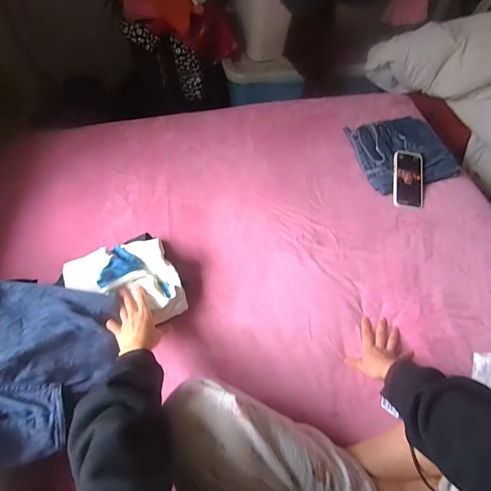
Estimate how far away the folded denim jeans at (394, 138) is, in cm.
92.3
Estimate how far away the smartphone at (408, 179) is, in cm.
86.6
